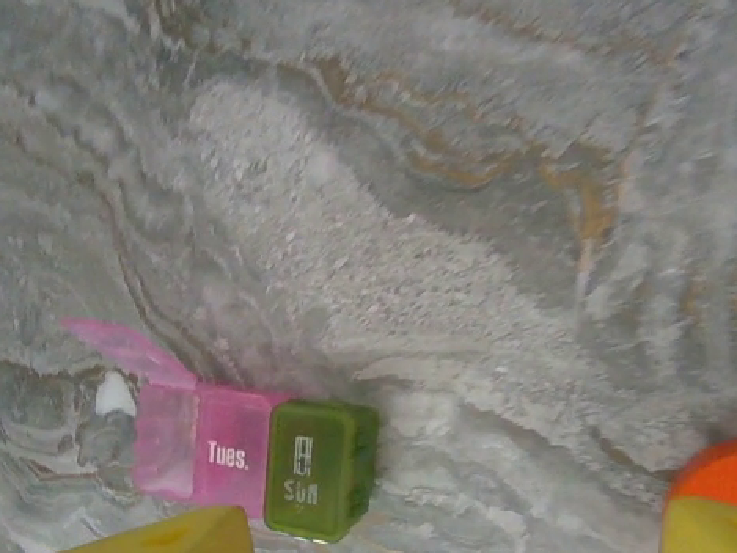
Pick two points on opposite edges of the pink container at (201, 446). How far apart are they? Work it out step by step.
Real size ~ 4.6 cm
Opposite edges: (134, 484), (183, 366)
Apparent size = sqrt((183 - 134)**2 + (484 - 366)**2) = 128 px
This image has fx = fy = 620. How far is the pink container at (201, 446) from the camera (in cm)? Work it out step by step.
Distance = focal length * real size / apparent size = 620 * 4.6 / 128 = 22.3 cm
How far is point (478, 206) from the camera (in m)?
0.197
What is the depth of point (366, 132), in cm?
21.2
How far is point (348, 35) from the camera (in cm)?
21.6
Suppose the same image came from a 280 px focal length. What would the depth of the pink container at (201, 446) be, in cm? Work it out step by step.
Distance = focal length * real size / apparent size = 280 * 4.6 / 128 = 10.1 cm
